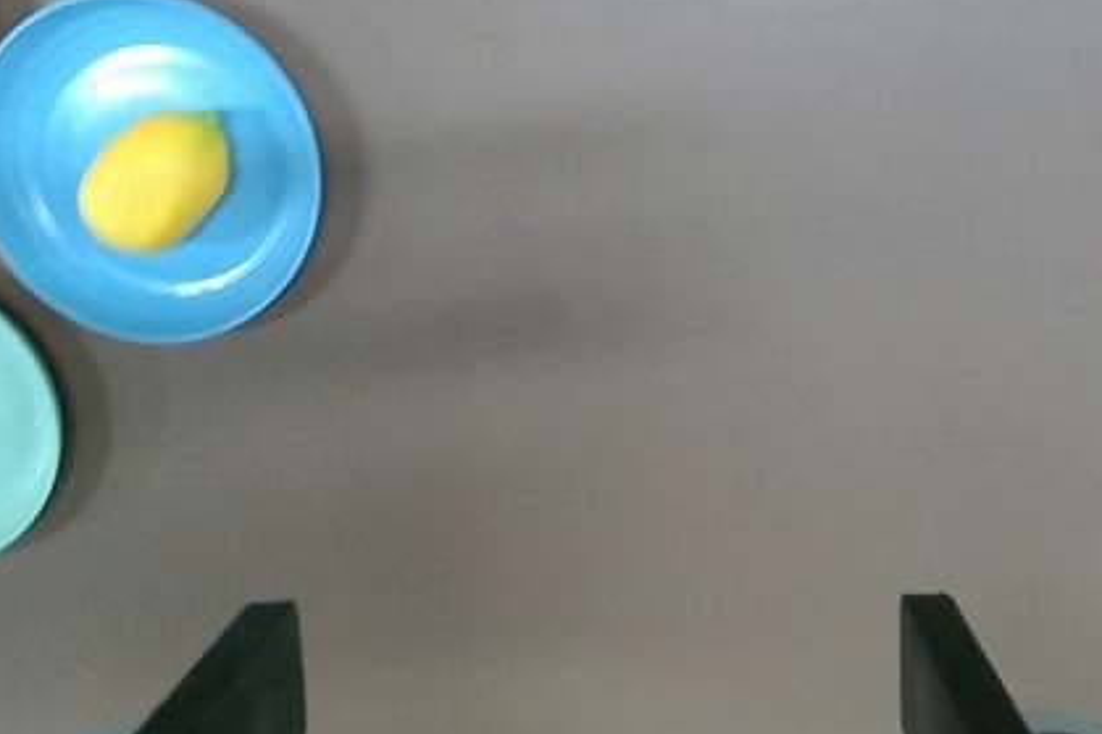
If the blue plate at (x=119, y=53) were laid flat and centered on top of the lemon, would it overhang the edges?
yes
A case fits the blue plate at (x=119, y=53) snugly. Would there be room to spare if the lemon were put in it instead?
yes
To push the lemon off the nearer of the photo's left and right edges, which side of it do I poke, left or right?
right
